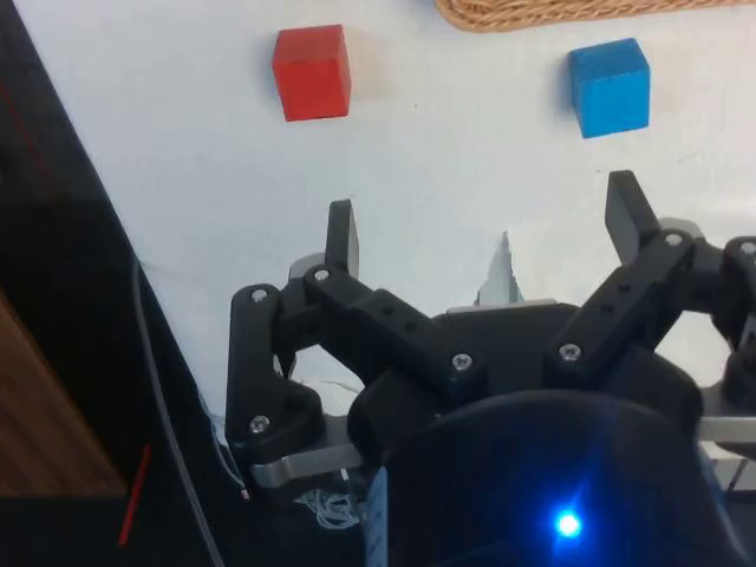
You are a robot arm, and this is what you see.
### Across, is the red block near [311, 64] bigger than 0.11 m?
No

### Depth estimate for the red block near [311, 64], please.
0.519 m

